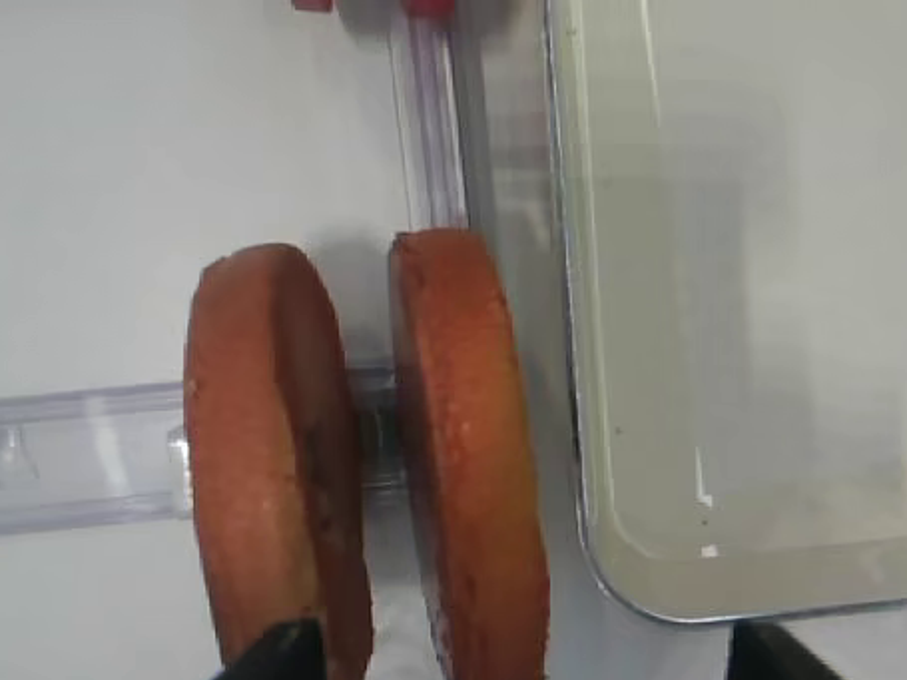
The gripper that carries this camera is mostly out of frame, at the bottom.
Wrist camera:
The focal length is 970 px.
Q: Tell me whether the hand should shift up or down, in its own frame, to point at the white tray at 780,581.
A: In gripper coordinates, pointing straight at the white tray at 780,581 requires the gripper to move down.
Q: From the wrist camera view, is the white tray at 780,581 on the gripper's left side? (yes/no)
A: No.
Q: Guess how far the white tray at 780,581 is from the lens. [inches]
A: Looking through the camera, the white tray at 780,581 is about 10.0 in away.
